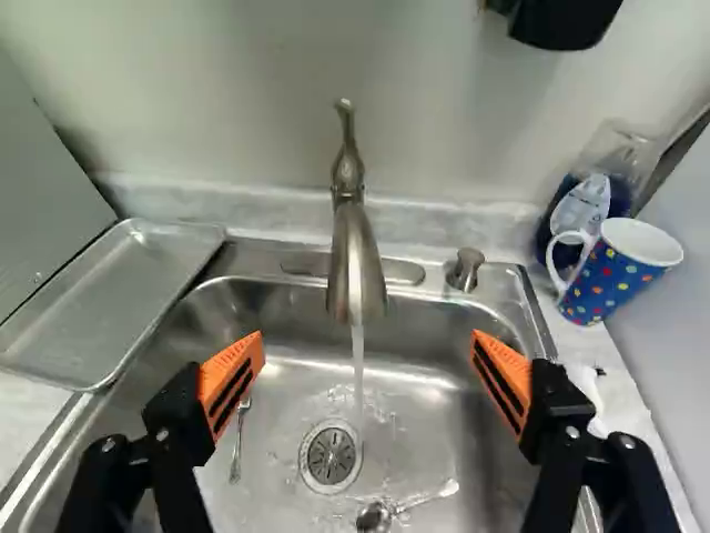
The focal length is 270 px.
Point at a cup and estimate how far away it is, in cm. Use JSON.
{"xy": [632, 252], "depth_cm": 30.3}
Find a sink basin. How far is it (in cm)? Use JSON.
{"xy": [433, 428], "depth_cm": 49.5}
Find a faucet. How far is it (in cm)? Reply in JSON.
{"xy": [356, 297], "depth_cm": 20.7}
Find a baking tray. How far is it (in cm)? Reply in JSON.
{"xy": [72, 338], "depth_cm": 38.2}
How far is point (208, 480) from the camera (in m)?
0.446
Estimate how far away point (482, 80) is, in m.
0.344
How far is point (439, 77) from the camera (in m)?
0.348
